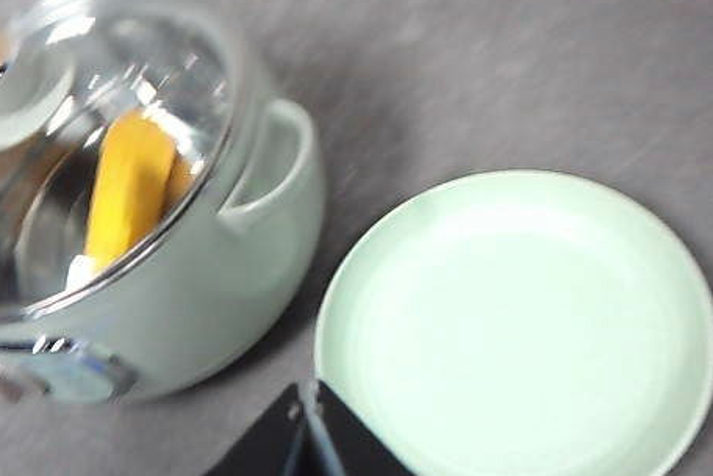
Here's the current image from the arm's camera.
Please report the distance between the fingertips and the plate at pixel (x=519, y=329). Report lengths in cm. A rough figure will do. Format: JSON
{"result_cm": 28}

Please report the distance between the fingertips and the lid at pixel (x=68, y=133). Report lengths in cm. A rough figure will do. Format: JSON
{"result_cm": 41}

